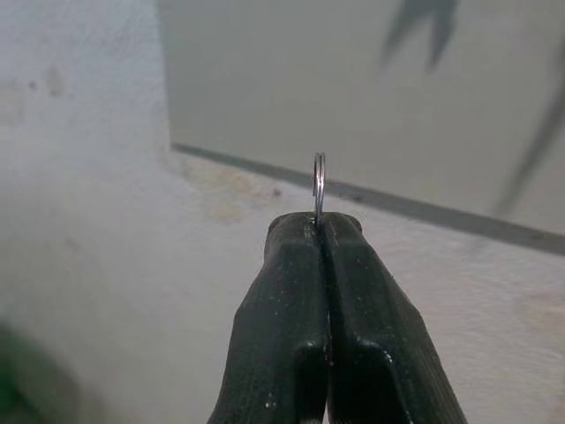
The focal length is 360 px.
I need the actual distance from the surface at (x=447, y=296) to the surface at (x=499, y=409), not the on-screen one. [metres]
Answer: about 0.080 m
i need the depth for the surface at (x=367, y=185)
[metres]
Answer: about 0.195 m
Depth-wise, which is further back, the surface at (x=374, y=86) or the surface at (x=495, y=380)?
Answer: the surface at (x=495, y=380)
